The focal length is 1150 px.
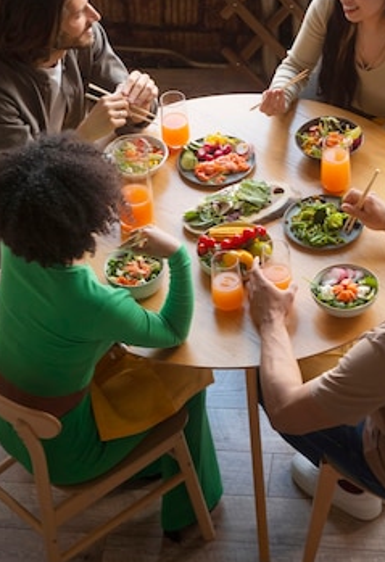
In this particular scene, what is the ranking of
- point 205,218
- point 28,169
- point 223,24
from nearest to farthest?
point 28,169, point 205,218, point 223,24

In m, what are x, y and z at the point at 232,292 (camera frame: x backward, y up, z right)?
(-2.50, -0.02, 0.09)

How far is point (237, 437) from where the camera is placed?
3.14 metres

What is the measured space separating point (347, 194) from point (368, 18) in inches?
22.6

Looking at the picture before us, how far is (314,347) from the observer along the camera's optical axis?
2.41 meters

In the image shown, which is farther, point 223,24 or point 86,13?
point 223,24

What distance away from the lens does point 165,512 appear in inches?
113

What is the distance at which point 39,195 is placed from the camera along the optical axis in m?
2.20

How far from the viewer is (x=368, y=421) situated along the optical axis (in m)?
2.46

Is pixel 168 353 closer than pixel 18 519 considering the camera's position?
Yes

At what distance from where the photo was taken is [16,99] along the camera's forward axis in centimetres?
286

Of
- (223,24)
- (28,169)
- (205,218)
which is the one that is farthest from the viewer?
(223,24)

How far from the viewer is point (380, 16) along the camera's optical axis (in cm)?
295

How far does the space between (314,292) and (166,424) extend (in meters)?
0.45

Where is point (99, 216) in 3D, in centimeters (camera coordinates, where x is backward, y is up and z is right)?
(-225, 13, -18)

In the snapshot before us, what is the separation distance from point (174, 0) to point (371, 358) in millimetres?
2492

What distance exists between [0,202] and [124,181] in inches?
24.6

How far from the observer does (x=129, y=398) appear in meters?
2.59

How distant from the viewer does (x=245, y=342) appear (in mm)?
2449

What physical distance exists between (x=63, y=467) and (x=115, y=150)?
2.75ft

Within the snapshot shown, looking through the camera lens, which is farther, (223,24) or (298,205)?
(223,24)

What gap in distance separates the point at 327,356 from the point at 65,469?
0.66m

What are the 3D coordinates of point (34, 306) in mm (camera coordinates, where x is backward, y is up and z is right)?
(-2320, -51, -316)
